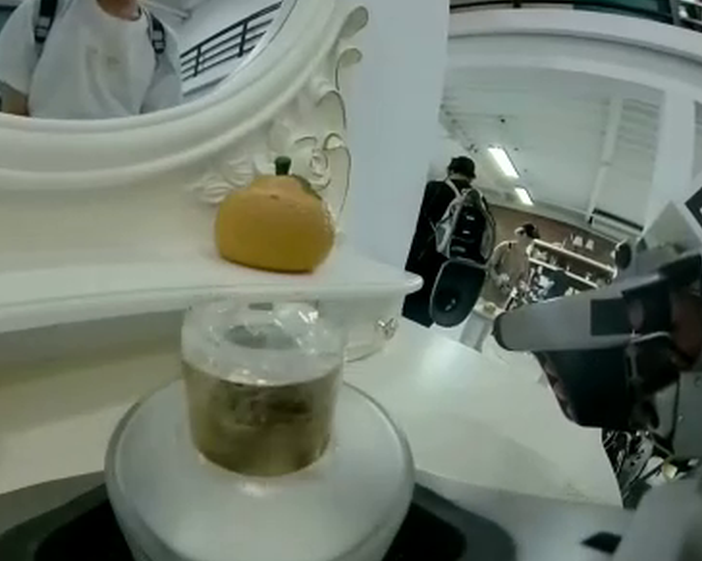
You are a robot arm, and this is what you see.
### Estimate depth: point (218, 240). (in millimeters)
approximately 202 mm

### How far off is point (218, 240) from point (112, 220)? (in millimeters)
approximately 85 mm

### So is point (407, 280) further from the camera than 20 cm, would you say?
yes

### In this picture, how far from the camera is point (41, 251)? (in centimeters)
approximately 12.5 cm

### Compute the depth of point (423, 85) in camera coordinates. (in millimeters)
approximately 566 mm

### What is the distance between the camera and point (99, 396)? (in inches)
approximately 5.4 in

